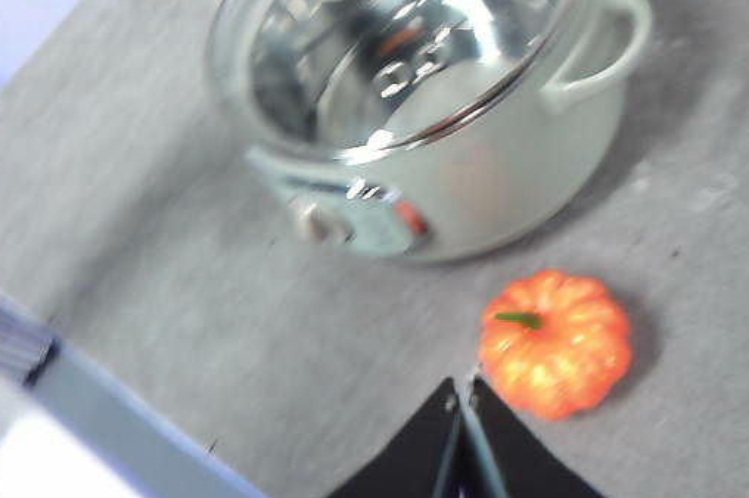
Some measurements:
fingertips to the lid, full move in tool frame pls left: 71 mm, up: 56 mm, forward: 422 mm
Could you work out how far sideways the hand must move to line up with the pot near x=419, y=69? left: 33 mm
How far apart are the jaw tips and the orange pumpkin? 224 mm
